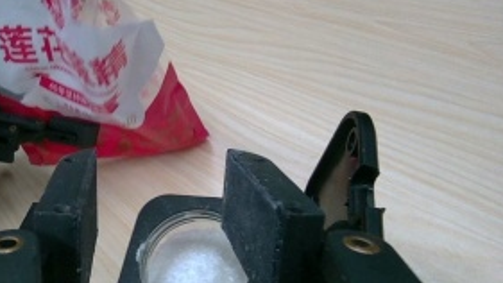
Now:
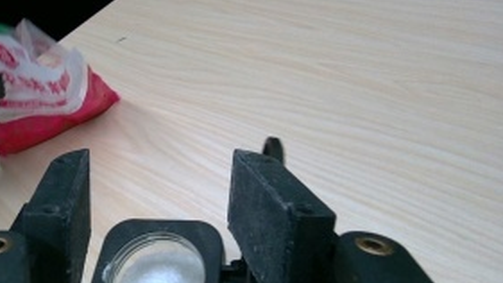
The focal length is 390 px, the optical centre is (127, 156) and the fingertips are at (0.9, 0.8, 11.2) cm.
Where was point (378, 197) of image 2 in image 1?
[444, 177]
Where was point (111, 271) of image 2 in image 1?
[146, 251]
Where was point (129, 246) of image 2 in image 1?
[165, 224]
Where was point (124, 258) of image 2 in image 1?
[159, 237]
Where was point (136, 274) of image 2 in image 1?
[172, 254]
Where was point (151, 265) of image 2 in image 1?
[188, 245]
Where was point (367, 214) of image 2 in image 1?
[431, 195]
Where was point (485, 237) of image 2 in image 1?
out of view
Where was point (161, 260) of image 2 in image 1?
[199, 239]
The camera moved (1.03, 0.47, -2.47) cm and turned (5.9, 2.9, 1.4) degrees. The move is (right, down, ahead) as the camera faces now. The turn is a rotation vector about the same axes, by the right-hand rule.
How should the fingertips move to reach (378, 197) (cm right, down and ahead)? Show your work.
Same point in image 1: (444, 177)
Lens distortion: small
Without the rotation = (444, 177) rotated by (-5.9, -2.9, -1.4) degrees = (416, 209)
Disparity in x = 416 - 378 = 38 px
Pixels from centre = 416 - 127 = 289 px
Depth = (focal length · move right - pixels from centre · move ahead) / disparity = (390 · 1.03 - 289 · (-2.47)) / 38 = (401.7 - (-713.83)) / 38 = 1115.53 / 38 = 29.4 cm
Right of the camera ≈ 19.1 cm
Down from the camera ≈ 3.1 cm
Offset = (right, down, depth) - fingertips = (19.1, 3.1, 29.4) - (0.9, 0.8, 11.2) = (18.2, 2.3, 18.2) cm
Would the fingertips close on that exact spot? no
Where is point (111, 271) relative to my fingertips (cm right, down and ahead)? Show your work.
Same point in image 1: (146, 251)
Lens distortion: small
Without the rotation = (146, 251) rotated by (-5.9, -2.9, -1.4) degrees = (129, 294)
Disparity in y = 294 - 271 = 23 px
Pixels from centre = 294 - 156 = 138 px
Depth = (focal length · move down - pixels from centre · move ahead) / disparity = (390 · 0.47 - 138 · (-2.47)) / 23 = (183.3 - (-340.86)) / 23 = 524.16 / 23 = 22.8 cm
Right of the camera = (x - centre x) · depth / focal length = (111 - 127) · 22.8 / 390 = -0.9 cm
Down from the camera = (y - centre y) · depth / focal length = (271 - 156) · 22.8 / 390 = 6.7 cm
Offset = (right, down, depth) - fingertips = (-0.9, 6.7, 22.8) - (0.9, 0.8, 11.2) = (-1.8, 5.9, 11.6) cm
Would the fingertips close on that exact spot? no
